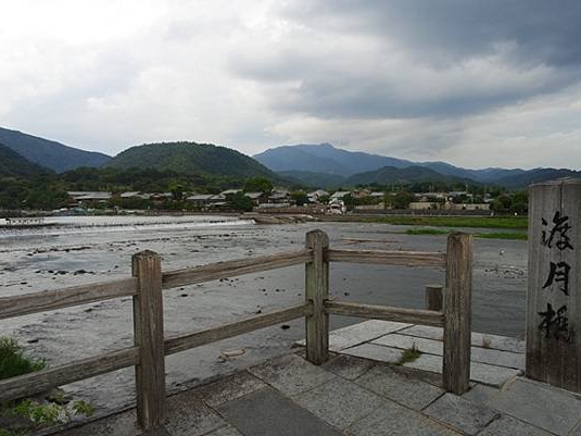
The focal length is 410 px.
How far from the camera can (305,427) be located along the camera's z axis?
2988 millimetres

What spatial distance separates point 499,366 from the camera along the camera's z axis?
4015 mm

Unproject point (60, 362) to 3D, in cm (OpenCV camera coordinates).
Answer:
(-351, 221, 639)

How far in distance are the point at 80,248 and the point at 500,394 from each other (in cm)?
2899

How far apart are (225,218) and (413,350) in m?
72.2

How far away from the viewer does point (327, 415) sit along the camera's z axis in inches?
124

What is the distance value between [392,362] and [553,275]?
1.71 meters

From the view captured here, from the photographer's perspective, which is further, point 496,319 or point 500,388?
point 496,319

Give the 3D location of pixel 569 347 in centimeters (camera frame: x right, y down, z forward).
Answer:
(234, 109, 338)

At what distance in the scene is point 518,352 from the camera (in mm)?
4474

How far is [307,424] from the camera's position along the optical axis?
9.95 ft

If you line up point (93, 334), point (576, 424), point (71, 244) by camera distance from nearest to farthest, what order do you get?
point (576, 424) < point (93, 334) < point (71, 244)

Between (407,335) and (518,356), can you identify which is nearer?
(518,356)

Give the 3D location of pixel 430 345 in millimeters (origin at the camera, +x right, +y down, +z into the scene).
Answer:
(1658, 1504, 4810)

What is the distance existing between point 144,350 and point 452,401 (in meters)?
2.44

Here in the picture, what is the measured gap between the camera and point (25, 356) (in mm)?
6584

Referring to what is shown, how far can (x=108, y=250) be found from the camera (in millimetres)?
26399

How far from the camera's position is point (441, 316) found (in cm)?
348

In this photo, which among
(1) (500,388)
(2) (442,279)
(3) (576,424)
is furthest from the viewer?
(2) (442,279)

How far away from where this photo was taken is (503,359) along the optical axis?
14.0 feet

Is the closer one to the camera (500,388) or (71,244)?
(500,388)

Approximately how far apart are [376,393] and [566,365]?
1609mm

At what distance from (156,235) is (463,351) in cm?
3936
